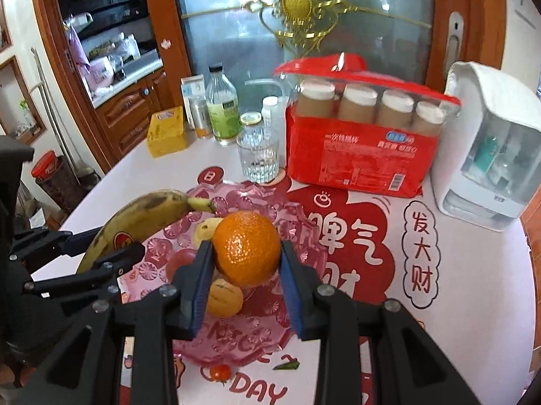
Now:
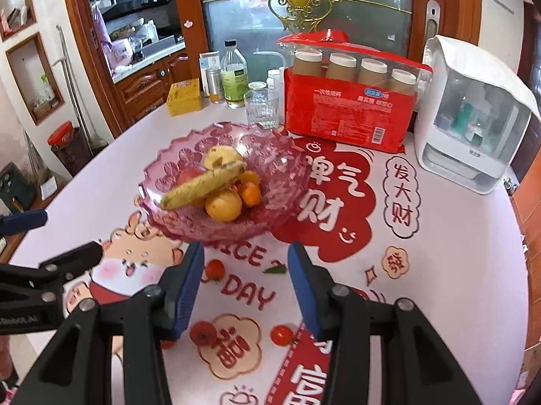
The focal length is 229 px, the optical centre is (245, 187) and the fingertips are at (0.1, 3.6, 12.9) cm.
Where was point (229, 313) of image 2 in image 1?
out of view
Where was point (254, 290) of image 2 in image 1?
[264, 387]
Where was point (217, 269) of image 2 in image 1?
[223, 373]
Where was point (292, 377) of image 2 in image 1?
out of view
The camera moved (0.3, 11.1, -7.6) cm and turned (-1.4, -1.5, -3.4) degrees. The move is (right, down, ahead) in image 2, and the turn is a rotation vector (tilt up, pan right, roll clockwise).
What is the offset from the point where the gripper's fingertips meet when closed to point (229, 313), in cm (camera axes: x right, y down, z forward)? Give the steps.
Match in image 1: out of view, so can't triangulate
Estimated depth: about 26.9 cm
Right of the camera: about -2.1 cm
Down from the camera: about 16.7 cm
From the fingertips = (right, down, depth) - fingertips = (-2.1, 16.7, 26.9) - (0.1, 3.6, 12.9) = (-2.2, 13.1, 14.0) cm
Would closing now pinch that exact spot? no
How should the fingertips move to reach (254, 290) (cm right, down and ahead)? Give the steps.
Match in image 1: (264, 387)
Lens distortion: too large to triangulate
Estimated depth: about 28.9 cm
Right of the camera: about 1.2 cm
Down from the camera: about 14.1 cm
From the fingertips = (right, down, depth) - fingertips = (1.2, 14.1, 28.9) - (0.1, 3.6, 12.9) = (1.1, 10.5, 16.0) cm
Would closing now pinch that exact spot? no
